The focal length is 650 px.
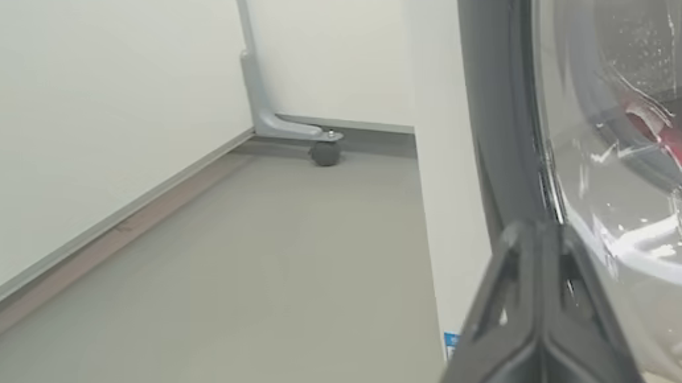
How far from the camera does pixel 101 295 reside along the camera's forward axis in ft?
3.09

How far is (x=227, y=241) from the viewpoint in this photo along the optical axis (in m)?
1.02

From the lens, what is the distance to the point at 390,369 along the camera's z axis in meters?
0.76

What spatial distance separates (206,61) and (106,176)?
249 millimetres

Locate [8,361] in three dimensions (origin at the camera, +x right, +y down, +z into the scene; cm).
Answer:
(-35.9, 18.9, 85.2)

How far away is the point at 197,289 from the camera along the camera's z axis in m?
0.93

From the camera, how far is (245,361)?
79.9cm

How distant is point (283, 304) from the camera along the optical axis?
881 mm

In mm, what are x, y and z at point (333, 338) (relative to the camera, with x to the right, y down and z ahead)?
(-4, 176, 816)

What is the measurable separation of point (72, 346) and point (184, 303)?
0.413ft

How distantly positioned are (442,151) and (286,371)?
344 mm

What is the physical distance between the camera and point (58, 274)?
100.3cm

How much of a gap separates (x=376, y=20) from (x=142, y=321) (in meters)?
0.56

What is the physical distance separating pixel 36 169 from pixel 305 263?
357 mm

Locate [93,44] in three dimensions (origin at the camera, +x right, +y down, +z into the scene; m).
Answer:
(-0.322, -0.201, 0.990)

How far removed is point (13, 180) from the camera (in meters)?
0.94

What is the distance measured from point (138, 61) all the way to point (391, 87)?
0.38 m

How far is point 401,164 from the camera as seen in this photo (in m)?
1.20
